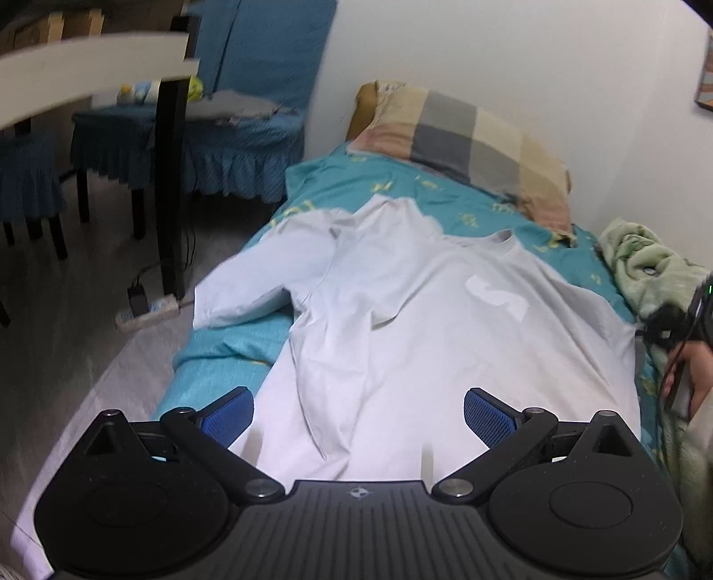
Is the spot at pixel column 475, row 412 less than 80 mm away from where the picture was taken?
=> no
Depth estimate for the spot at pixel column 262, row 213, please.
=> ~1210 mm
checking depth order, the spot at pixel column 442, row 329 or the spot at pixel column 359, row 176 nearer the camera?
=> the spot at pixel column 442, row 329
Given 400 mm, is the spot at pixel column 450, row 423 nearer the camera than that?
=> yes
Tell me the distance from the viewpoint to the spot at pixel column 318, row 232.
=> ~406 mm
